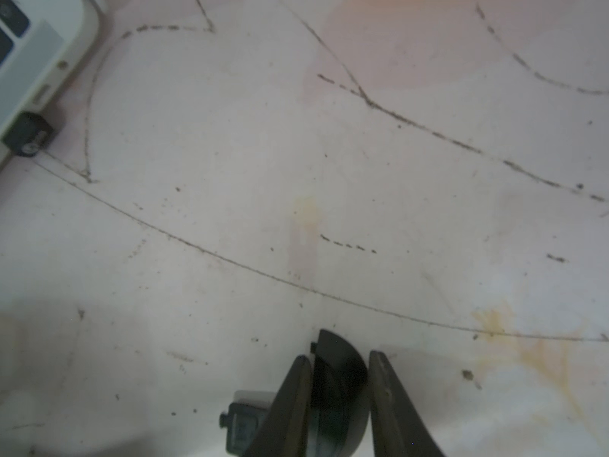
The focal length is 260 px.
Taken left-right from the claw, the laptop at (34, 37) is located 4.1 in to the left.
To point straight at the laptop at (34, 37), the robot's hand shifts in its camera picture up.
